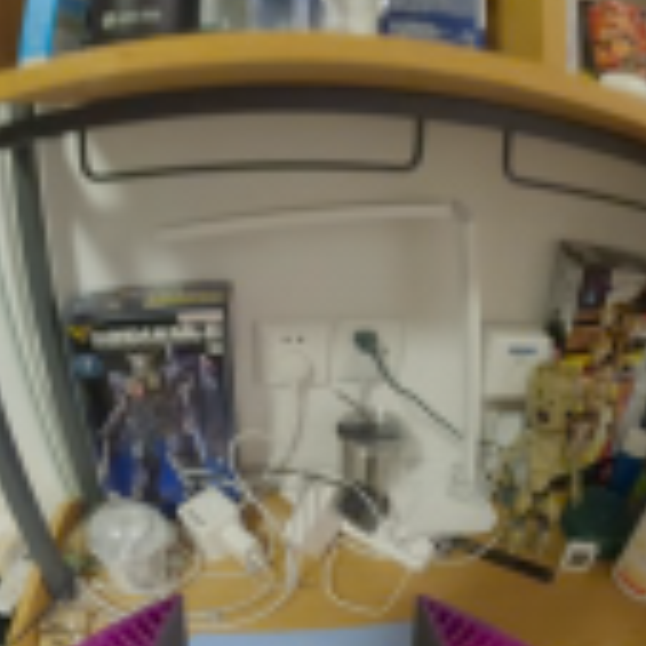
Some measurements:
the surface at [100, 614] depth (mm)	469
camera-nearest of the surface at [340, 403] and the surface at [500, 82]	surface at [500, 82]
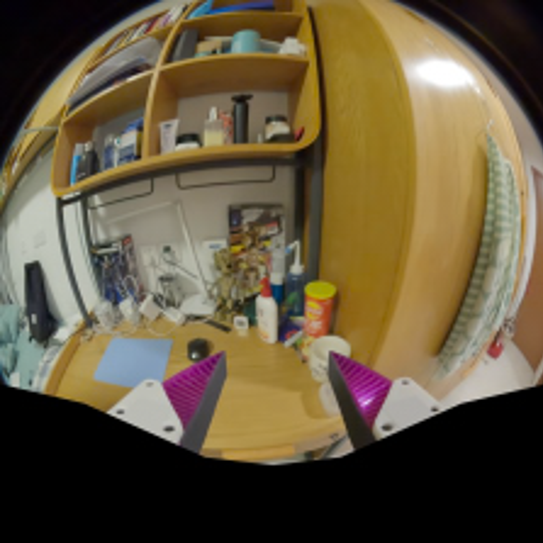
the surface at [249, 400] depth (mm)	438
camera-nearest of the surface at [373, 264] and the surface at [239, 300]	surface at [373, 264]
